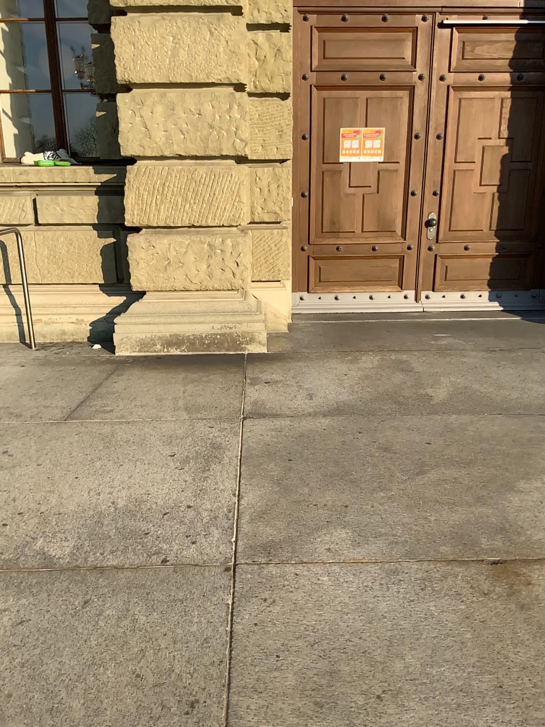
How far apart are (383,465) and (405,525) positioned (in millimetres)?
518

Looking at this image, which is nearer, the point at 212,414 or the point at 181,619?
the point at 181,619

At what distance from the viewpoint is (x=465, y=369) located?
13.9 ft

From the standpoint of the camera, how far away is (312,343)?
4887 millimetres

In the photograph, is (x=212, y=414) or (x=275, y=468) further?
(x=212, y=414)

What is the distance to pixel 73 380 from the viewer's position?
4141 millimetres

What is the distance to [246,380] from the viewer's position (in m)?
4.10

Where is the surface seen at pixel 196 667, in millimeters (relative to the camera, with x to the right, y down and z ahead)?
(-215, 889, 1716)

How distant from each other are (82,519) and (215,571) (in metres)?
0.67

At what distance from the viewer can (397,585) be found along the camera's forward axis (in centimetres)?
205

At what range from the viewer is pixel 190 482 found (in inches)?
109

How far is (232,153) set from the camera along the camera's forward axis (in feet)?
14.9

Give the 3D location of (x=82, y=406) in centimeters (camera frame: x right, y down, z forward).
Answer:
(-115, 31, 367)

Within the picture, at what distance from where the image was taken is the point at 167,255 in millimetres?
4781

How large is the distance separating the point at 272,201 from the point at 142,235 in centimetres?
107

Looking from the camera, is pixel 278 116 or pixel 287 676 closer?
pixel 287 676

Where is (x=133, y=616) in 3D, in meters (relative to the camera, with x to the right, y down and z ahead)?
(-0.44, 0.83, 1.91)

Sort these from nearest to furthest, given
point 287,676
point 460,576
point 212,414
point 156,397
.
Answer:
1. point 287,676
2. point 460,576
3. point 212,414
4. point 156,397

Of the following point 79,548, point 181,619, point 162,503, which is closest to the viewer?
point 181,619

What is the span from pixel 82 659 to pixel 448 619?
111 cm

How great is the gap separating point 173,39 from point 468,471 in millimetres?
3586

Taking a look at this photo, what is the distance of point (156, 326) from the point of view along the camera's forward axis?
4.73 meters

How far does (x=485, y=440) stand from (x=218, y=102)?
305 cm
